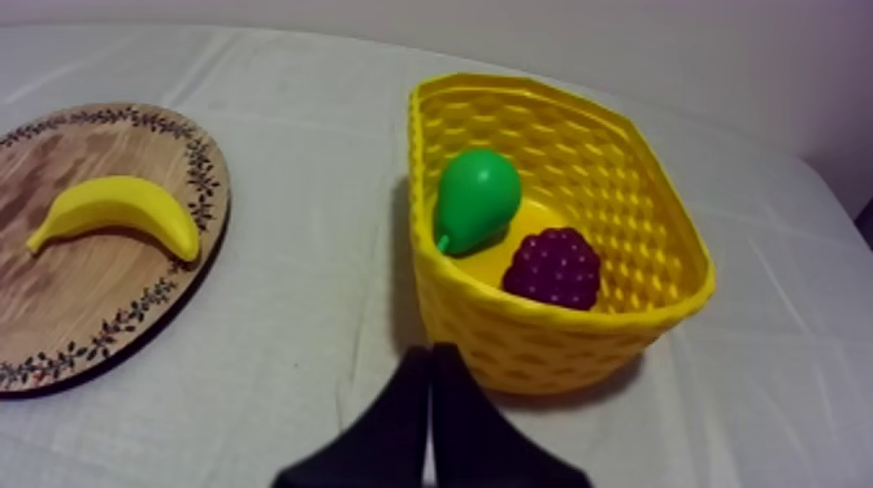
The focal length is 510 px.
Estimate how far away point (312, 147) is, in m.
0.42
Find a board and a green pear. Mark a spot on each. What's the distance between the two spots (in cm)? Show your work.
Board: at (78, 312), depth ~ 25.5 cm
Green pear: at (474, 197), depth ~ 34.8 cm
Offset across the image ~ 26.3 cm
Depth offset = 34.8 - 25.5 = 9.3 cm
Distance = sqrt(offset across the image**2 + depth offset**2) = sqrt(26.3**2 + 9.3**2) = 27.9 cm
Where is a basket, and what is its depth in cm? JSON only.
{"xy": [572, 351], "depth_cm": 23.9}
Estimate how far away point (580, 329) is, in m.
0.22
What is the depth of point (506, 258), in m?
0.38
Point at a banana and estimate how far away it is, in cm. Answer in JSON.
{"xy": [117, 212], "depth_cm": 29.3}
